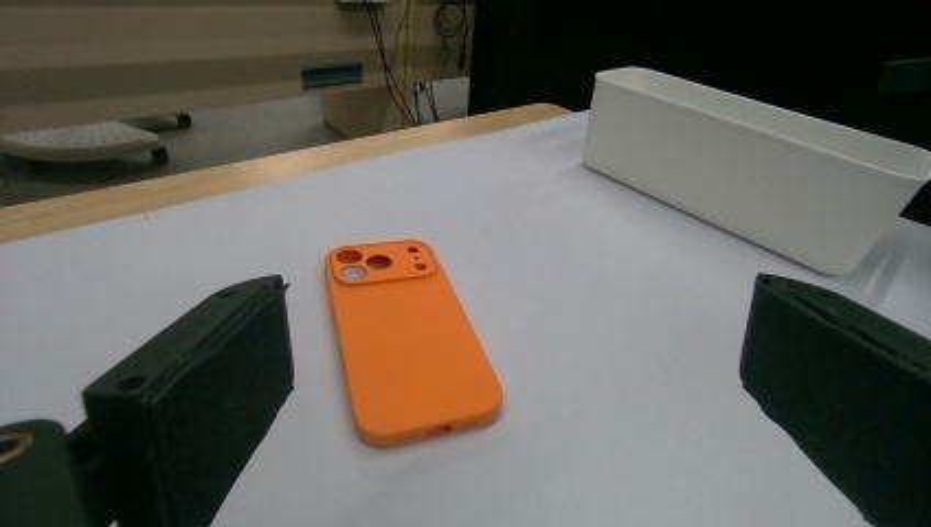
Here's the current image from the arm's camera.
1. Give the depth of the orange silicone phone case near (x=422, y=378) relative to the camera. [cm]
Depth: 24.4 centimeters.
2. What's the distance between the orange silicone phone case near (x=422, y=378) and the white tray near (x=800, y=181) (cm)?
It's about 33.7 centimeters.
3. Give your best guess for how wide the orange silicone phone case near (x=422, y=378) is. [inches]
Around 3.0 inches across.
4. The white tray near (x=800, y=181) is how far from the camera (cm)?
Looks like 37.3 centimeters.
